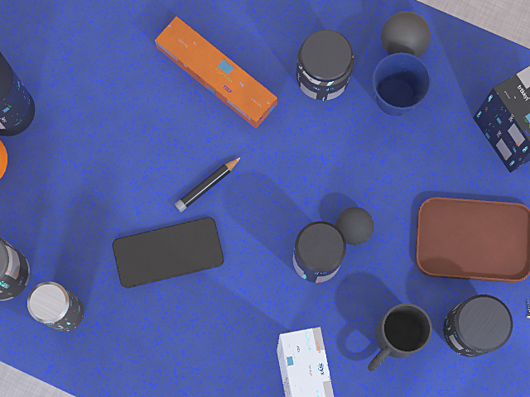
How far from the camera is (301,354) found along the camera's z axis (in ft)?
4.33

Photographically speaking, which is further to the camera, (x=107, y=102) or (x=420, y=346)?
(x=107, y=102)

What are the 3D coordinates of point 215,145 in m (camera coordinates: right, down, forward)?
(-0.069, -0.075, 1.663)

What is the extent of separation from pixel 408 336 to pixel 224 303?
25.5 centimetres

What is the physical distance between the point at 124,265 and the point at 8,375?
77.9cm

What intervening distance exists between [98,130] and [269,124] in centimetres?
24.1

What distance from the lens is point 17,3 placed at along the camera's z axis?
1703mm

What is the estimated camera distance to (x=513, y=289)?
162.5cm

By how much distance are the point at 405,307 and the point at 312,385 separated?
27.7 centimetres

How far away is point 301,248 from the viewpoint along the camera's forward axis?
59.52 inches

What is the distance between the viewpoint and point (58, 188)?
5.416 ft

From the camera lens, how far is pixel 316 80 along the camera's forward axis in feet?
5.24

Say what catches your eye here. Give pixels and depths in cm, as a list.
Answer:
- cup (401, 83): 167.7 cm

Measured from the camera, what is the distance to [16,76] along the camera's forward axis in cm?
155.2

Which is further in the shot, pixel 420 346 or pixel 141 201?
pixel 141 201

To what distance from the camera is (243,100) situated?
5.373 ft

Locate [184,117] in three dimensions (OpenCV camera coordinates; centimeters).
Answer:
(-11.4, -11.4, 167.1)
